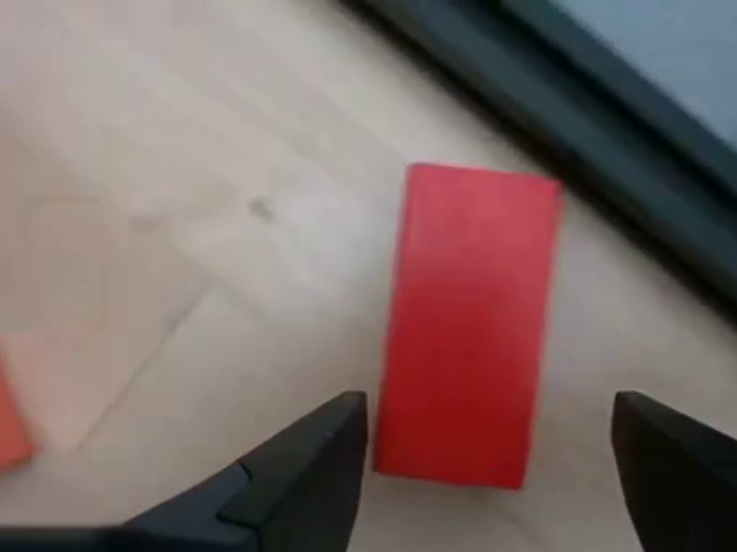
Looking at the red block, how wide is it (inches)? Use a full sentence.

In reality, the red block is 1.1 inches wide.

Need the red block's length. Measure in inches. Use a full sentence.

Measured end to end, the red block is approximately 2.2 inches.

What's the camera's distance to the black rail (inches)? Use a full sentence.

The black rail sits 4.0 inches from the camera.

